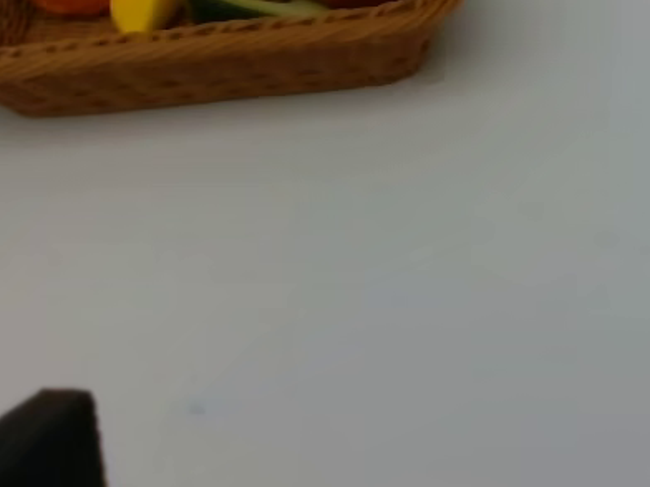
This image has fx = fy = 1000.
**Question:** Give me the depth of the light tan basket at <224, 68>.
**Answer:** ~0.510 m.

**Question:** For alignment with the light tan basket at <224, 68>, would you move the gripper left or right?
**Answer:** Left.

